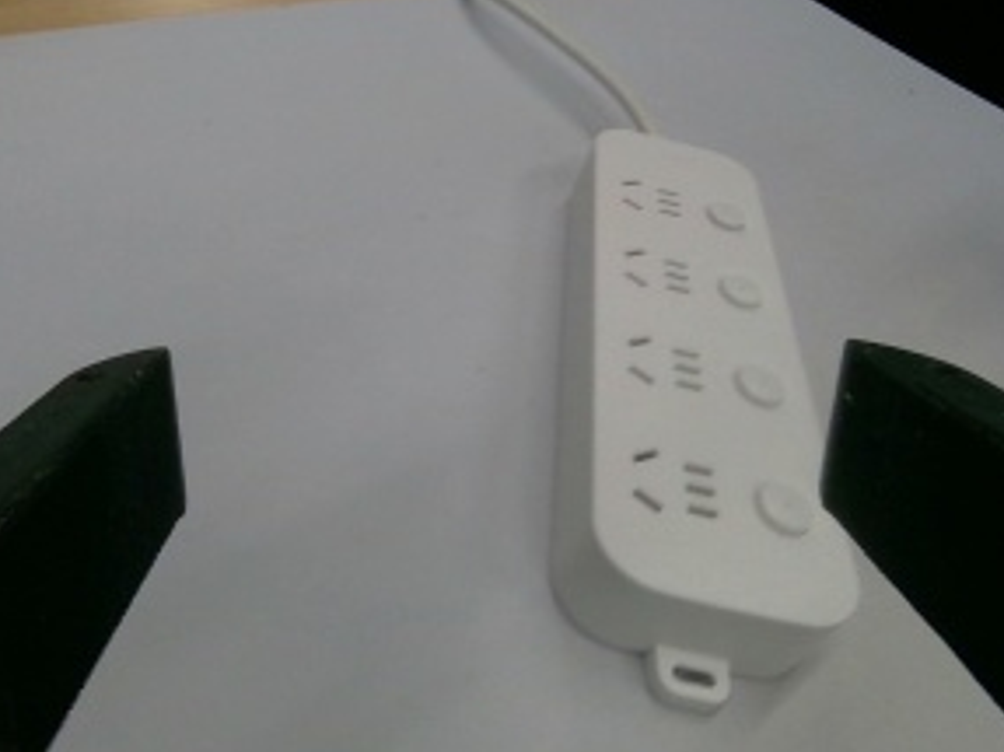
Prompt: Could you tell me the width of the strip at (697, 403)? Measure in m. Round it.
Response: About 0.08 meters.

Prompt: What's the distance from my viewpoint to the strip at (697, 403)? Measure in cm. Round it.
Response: About 21 centimeters.

